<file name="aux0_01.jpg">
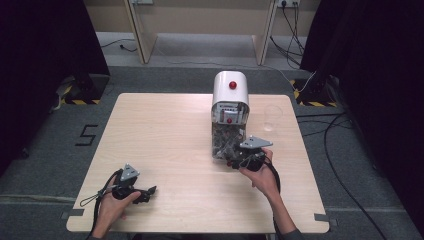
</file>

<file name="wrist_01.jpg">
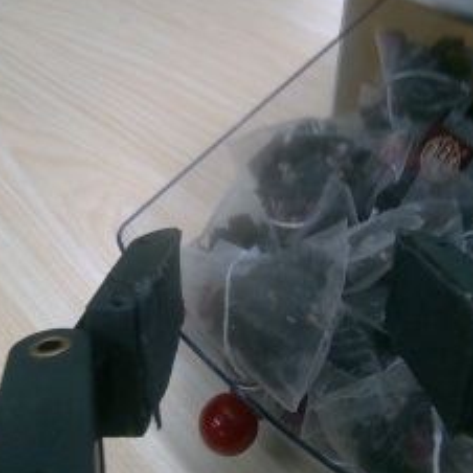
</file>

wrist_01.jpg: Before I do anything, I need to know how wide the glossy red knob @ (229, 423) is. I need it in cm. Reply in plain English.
The width across the glossy red knob @ (229, 423) works out to 1.7 cm.

